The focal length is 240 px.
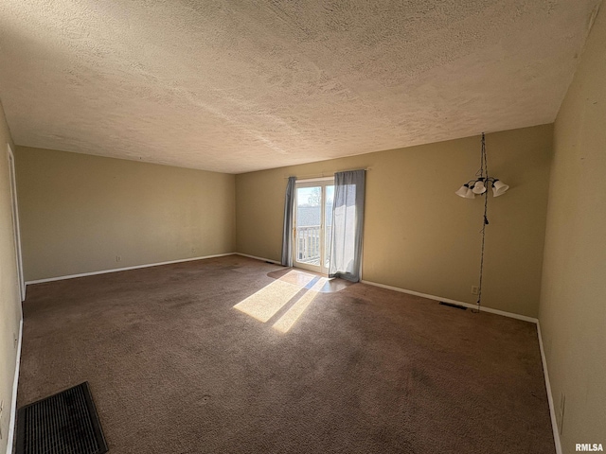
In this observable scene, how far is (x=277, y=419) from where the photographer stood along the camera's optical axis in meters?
1.50

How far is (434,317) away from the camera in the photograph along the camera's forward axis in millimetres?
2979

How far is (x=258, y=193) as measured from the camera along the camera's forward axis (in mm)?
6340

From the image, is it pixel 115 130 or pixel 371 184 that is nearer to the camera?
pixel 115 130

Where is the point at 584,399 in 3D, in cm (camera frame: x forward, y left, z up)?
(104, -124, -76)

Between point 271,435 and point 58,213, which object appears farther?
point 58,213

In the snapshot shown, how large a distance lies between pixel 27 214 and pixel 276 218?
4462 millimetres

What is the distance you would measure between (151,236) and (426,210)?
5747mm

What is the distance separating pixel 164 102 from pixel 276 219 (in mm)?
3867

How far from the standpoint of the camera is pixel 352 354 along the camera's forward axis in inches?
87.0

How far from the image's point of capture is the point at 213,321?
2822 millimetres

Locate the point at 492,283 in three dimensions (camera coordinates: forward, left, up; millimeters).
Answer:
(3113, -2513, -746)

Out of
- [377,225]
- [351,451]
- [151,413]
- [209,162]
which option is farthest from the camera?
[209,162]

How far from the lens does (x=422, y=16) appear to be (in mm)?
1228

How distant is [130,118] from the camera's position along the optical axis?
8.87 ft

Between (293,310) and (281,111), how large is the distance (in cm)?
245

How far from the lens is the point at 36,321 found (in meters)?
2.73

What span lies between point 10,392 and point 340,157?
15.5 feet

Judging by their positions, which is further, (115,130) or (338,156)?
(338,156)

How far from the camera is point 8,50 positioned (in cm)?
150

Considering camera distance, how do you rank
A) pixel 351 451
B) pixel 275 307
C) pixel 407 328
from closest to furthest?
pixel 351 451 < pixel 407 328 < pixel 275 307

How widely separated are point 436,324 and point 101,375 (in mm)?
3323

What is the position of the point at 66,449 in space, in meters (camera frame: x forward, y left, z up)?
(1.30, 1.31, -1.24)
